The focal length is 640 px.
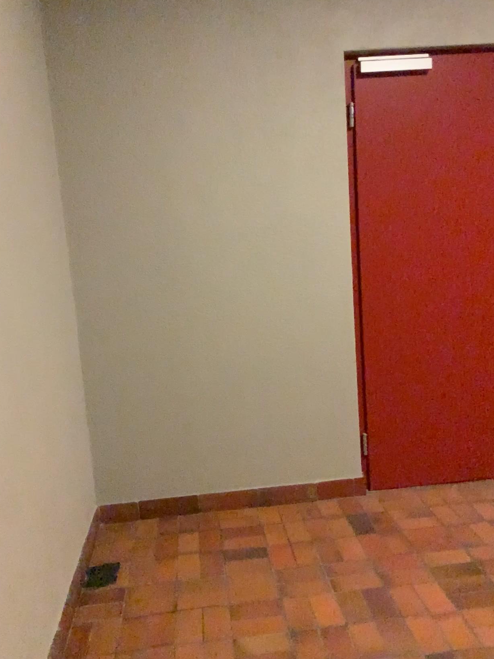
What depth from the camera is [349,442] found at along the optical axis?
3282 millimetres

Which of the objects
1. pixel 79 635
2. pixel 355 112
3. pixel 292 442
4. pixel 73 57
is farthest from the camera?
pixel 292 442

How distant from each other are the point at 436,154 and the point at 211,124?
1110 mm

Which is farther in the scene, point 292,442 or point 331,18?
point 292,442

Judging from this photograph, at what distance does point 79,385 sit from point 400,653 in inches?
69.9

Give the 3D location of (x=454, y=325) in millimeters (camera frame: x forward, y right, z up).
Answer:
(3265, 1062, 21)

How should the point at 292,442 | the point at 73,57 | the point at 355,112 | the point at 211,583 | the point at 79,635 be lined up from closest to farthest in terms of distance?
the point at 79,635 → the point at 211,583 → the point at 73,57 → the point at 355,112 → the point at 292,442

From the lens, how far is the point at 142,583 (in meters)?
2.60

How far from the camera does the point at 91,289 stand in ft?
9.94

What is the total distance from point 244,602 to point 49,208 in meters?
1.75

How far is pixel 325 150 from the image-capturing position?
9.91 feet

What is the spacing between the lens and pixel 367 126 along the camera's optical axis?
3.06 metres

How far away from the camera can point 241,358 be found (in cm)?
315

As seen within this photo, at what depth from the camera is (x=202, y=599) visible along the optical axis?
2.48 m

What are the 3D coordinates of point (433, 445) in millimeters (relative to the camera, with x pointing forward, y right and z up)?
(3362, 978, -608)

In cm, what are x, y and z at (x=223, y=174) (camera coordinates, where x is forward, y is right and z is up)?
(300, -11, 73)

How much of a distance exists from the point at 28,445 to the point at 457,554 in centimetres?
179

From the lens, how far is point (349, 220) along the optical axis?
310 cm

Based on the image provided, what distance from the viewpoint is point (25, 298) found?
212 cm

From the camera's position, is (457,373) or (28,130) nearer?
(28,130)

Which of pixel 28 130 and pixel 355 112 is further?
pixel 355 112

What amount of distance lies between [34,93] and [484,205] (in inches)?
85.1

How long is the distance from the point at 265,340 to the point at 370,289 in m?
0.59
